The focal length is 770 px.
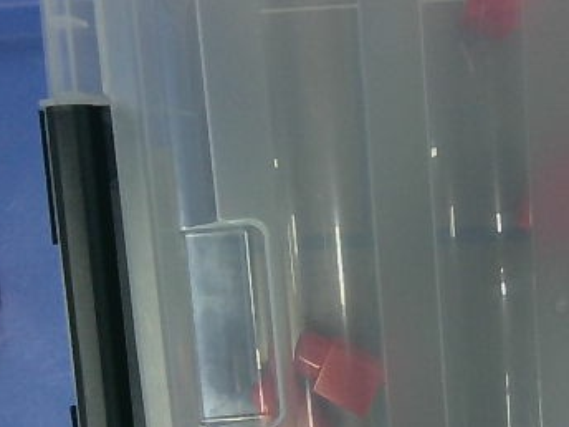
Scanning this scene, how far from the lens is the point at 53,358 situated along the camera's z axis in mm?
484

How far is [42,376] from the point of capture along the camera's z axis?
0.48m

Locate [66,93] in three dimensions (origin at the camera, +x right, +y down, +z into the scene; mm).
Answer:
(-80, -44, 295)

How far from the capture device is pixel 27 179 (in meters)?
0.48

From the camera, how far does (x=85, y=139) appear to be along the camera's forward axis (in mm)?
291

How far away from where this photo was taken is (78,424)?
29.7cm

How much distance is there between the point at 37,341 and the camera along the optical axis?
485 mm

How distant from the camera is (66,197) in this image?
0.955 feet

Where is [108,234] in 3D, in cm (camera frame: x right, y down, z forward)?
(-6.6, 0.8, 29.4)

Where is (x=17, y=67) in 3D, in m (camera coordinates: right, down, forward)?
(-0.157, -0.086, 0.474)

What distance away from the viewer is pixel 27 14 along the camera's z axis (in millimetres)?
453

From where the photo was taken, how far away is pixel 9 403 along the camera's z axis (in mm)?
488
